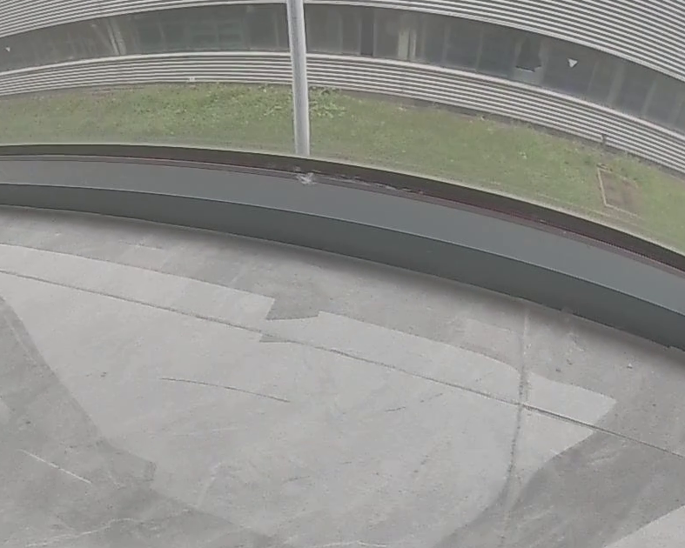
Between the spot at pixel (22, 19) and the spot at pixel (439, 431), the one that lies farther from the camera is the spot at pixel (22, 19).
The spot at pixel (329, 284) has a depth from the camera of 47.4 centimeters.
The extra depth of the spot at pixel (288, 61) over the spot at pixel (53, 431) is 13.6 centimeters.
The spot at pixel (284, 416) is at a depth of 36.6 centimeters.
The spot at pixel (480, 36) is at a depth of 41.4 centimeters.
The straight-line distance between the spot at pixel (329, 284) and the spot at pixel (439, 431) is 18.2 centimeters.
